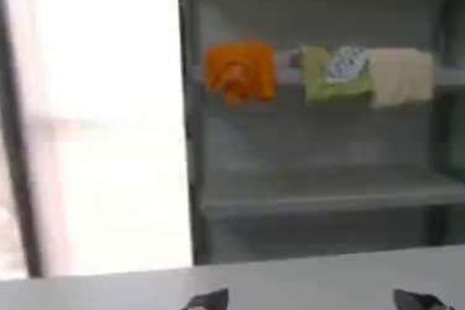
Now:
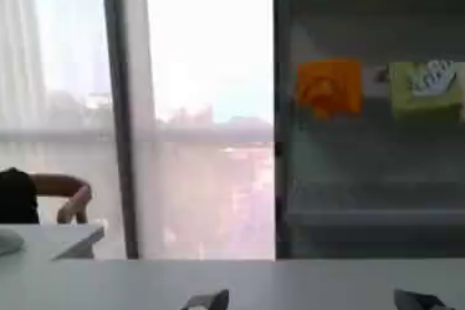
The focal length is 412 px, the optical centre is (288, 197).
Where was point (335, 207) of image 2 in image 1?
[251, 196]
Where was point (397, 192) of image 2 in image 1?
[313, 177]
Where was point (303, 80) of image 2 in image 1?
[214, 65]
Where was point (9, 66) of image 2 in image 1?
out of view
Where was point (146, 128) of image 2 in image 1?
[37, 112]
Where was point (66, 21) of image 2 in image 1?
out of view
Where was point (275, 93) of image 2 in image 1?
[182, 79]
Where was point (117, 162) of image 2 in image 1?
[4, 152]
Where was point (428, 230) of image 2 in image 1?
[344, 213]
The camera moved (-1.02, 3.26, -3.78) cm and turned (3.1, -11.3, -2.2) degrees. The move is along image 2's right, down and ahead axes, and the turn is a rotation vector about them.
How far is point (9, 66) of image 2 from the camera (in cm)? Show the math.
Match in image 1: out of view, so can't triangulate
Depth ≈ 178.1 cm
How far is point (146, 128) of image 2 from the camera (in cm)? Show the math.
Match in image 1: (37, 112)
Lens distortion: small
Without the rotation = (37, 112) rotated by (-3.1, 11.3, 2.2) degrees = (142, 134)
Shift in y = 134 - 128 = 6 px, too small to triangulate
Depth ≈ 178.1 cm
